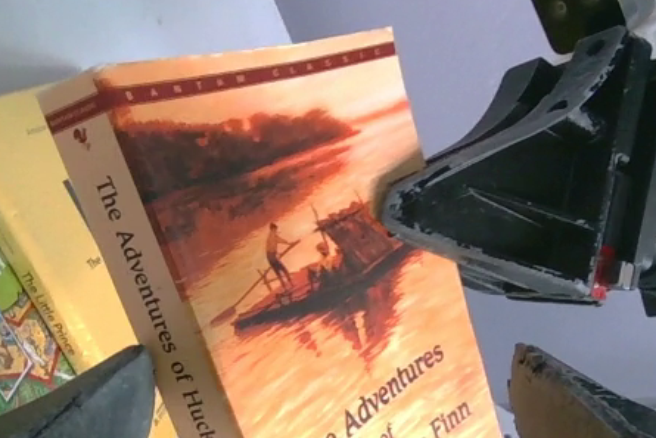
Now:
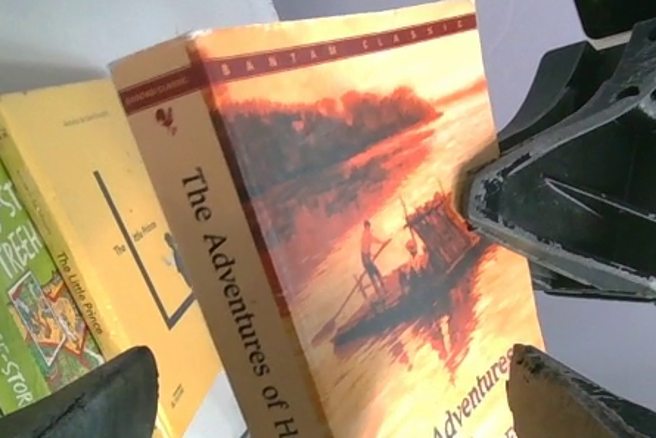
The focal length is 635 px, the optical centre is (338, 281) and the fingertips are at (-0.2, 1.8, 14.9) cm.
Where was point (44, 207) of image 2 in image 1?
[4, 225]
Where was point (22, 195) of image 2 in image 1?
out of view
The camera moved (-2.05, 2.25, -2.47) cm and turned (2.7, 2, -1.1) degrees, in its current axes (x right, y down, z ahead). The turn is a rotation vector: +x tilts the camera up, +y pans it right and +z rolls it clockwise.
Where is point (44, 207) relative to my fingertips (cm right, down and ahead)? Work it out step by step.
In image 1: (4, 225)
Lens distortion: small
Corrected for the turn = (4, 225) rotated by (-2.7, -2, 1.1) degrees = (-23, 248)
Disparity in x = -23 - 44 = -67 px
Pixels from centre = -23 - 338 = -361 px
Depth = (focal length · move right - pixels from centre · move ahead) / disparity = (635 · (-2.05) - (-361) · (-2.47)) / (-67) = (-1301.75 - 891.67) / (-67) = -2193.42 / (-67) = 32.7 cm
Right of the camera = (x - centre x) · depth / focal length = (44 - 338) · 32.7 / 635 = -15.1 cm
Down from the camera = (y - centre y) · depth / focal length = (207 - 281) · 32.7 / 635 = -3.8 cm
Offset = (right, down, depth) - fingertips = (-15.1, -3.8, 32.7) - (-0.2, 1.8, 14.9) = (-14.9, -5.6, 17.8) cm
Would the fingertips close on that exact spot? no
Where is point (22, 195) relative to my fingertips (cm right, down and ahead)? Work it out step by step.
In image 1: out of view, so can't triangulate
Depth ≈ 32.3 cm
Right of the camera = (x - centre x) · depth / focal length = (22 - 338) · 32.3 / 635 = -16.1 cm
Down from the camera = (y - centre y) · depth / focal length = (195 - 281) · 32.3 / 635 = -4.4 cm
Offset = (right, down, depth) - fingertips = (-16.1, -4.4, 32.3) - (-0.2, 1.8, 14.9) = (-15.9, -6.2, 17.4) cm
Would the fingertips close on that exact spot? no
